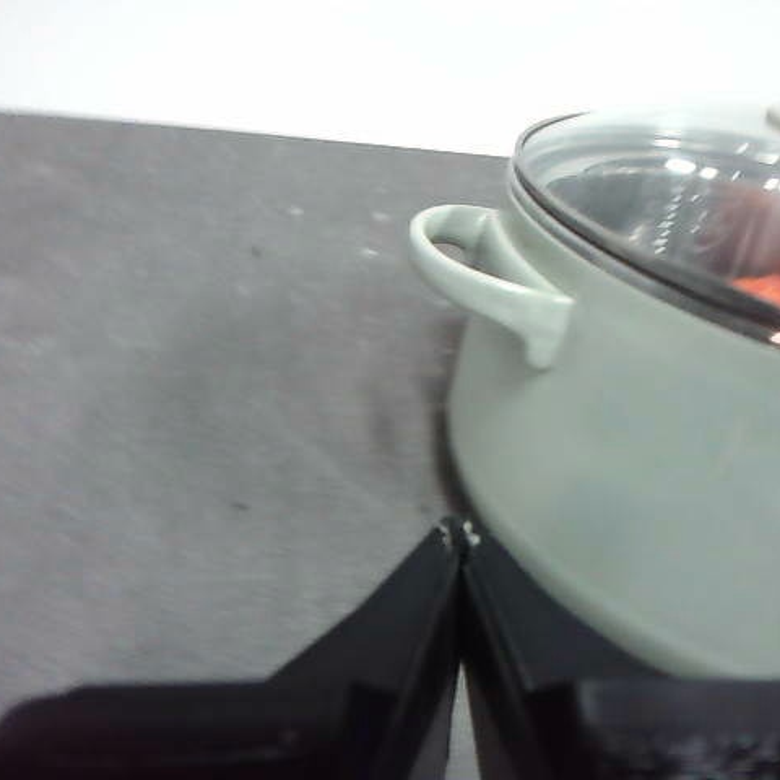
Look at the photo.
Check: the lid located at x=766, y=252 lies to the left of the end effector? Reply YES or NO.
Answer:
NO
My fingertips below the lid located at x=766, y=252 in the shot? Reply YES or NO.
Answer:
YES.
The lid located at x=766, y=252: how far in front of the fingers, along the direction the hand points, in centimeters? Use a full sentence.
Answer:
The forward distance from the fingertips along the gripper's axis to the lid located at x=766, y=252 is 24.3cm.
